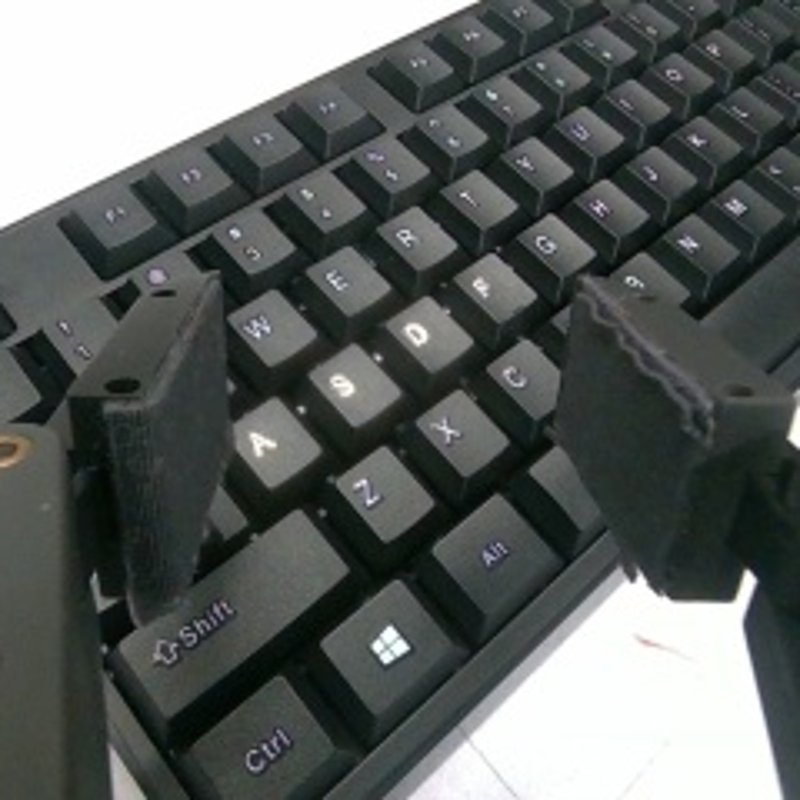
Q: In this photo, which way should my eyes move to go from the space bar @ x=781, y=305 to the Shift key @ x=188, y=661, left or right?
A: Left
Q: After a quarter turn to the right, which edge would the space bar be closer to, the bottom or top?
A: Bottom
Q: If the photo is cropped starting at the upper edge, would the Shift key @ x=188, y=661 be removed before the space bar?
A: No
